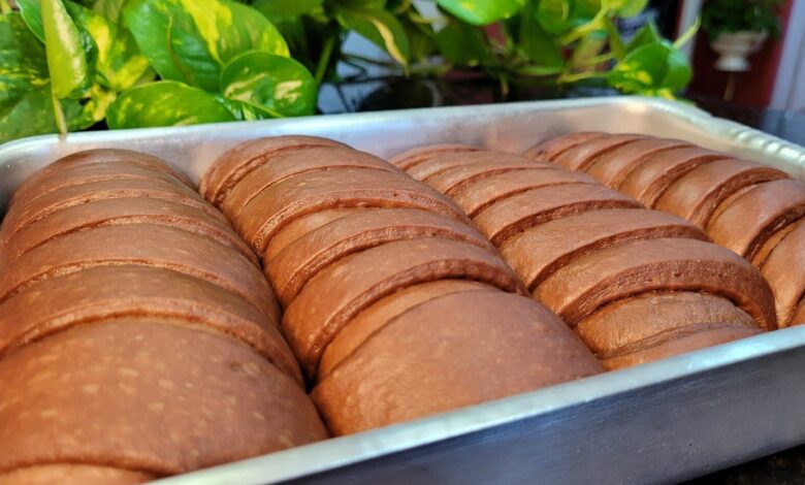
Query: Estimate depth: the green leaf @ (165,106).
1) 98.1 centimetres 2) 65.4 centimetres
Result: 2
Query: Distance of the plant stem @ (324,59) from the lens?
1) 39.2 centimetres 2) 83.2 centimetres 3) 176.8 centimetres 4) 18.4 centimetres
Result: 2
